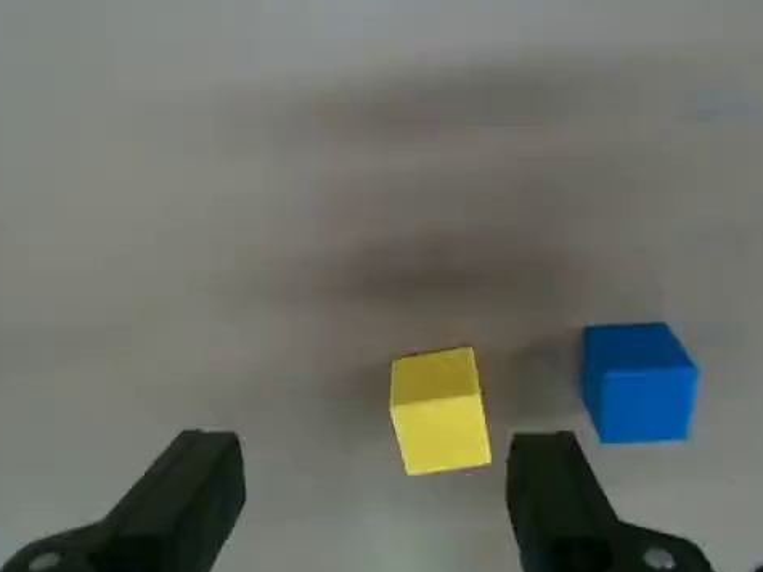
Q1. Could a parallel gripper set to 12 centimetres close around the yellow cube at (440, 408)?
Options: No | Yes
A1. Yes

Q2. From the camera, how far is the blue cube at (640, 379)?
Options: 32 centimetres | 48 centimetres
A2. 32 centimetres

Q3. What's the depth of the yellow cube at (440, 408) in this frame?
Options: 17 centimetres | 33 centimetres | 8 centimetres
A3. 33 centimetres

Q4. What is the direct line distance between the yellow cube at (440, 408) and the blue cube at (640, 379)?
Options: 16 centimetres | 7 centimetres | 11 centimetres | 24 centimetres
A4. 11 centimetres

